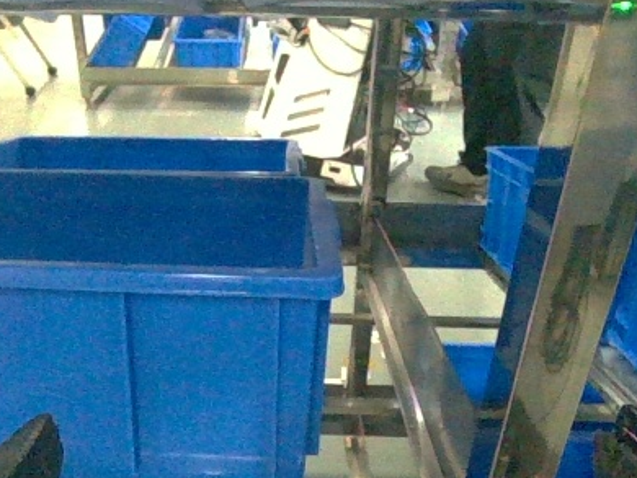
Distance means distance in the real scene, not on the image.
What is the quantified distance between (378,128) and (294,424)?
25.43 inches

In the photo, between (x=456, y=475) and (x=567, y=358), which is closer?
(x=567, y=358)

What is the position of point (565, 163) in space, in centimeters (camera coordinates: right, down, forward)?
(10.7, -3.2, 29.6)

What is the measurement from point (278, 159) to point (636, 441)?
909 millimetres

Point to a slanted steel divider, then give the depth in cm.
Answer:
(412, 358), 72.1 cm

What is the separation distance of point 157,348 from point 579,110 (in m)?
0.286

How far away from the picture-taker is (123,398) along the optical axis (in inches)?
17.20

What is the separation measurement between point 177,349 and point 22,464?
35.4 centimetres

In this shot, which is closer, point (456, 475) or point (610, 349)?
point (456, 475)

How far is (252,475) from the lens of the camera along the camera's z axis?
0.462 metres

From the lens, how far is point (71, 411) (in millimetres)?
441

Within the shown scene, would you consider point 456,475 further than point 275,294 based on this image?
Yes

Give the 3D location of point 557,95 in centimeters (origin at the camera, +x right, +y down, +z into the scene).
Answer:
(10.6, -6.4, 30.5)

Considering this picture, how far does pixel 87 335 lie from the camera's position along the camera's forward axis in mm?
420

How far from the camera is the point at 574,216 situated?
30.4cm

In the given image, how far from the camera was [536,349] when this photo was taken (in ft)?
1.102

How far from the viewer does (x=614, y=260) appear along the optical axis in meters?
0.315

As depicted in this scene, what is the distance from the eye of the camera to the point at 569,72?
0.294 metres
